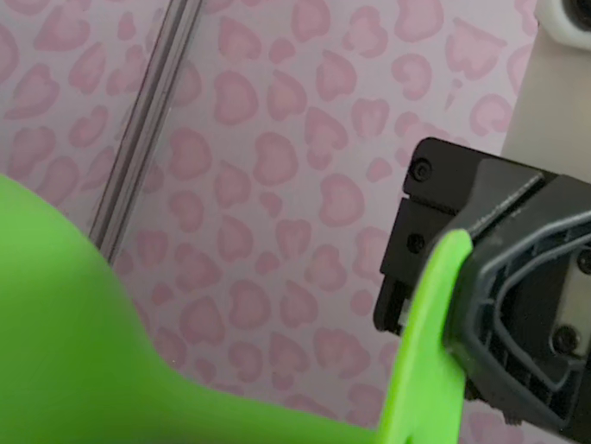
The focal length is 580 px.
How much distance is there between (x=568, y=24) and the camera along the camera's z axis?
0.534 feet

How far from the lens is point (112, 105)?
83.5 centimetres

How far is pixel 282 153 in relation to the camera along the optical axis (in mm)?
845

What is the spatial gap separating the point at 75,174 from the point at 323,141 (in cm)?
31.7

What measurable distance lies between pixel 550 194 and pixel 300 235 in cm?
71.8

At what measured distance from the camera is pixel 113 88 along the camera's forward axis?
0.819 metres

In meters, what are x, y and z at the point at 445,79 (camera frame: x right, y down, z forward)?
(0.200, -0.177, 0.737)

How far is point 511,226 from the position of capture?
12.6cm

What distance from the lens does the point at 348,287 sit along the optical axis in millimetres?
851

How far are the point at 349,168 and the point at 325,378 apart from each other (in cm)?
29.4

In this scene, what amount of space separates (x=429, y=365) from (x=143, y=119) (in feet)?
2.711

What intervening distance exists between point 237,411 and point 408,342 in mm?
44

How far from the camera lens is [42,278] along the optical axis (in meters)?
0.123

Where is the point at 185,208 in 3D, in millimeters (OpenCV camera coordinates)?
(-148, -24, 919)

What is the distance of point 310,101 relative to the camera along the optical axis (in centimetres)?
81.4

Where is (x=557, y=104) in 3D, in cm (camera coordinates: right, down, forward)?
(8.5, -3.6, 17.2)

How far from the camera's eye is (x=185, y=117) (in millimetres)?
886

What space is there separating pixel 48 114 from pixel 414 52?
0.440 meters

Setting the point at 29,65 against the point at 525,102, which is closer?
the point at 525,102
